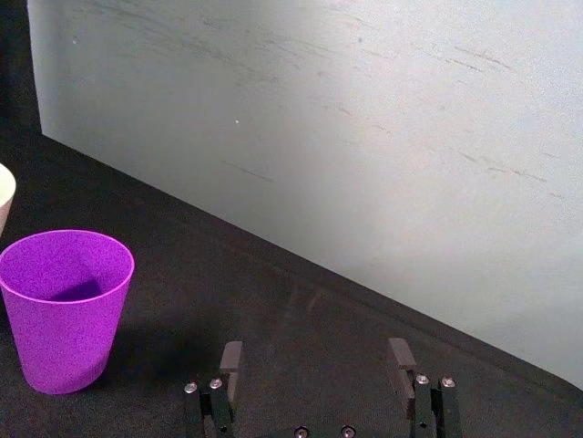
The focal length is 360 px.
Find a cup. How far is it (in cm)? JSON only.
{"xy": [63, 311], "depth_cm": 16.9}
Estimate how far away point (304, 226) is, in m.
0.757
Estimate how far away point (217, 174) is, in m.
0.778
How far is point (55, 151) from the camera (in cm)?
46.6
